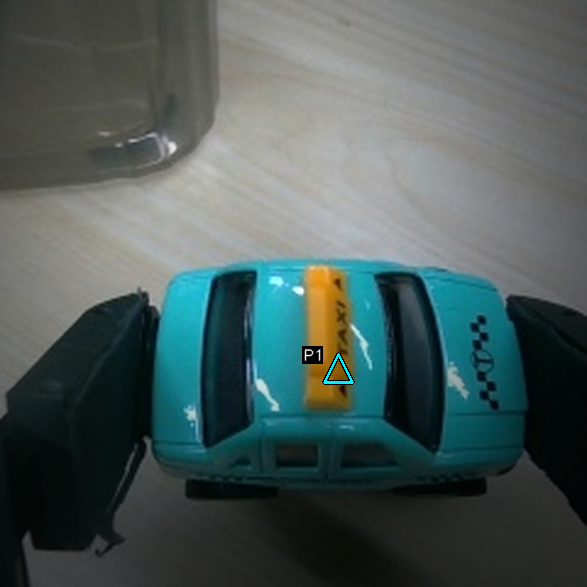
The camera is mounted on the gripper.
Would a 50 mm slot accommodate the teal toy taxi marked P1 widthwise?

Yes

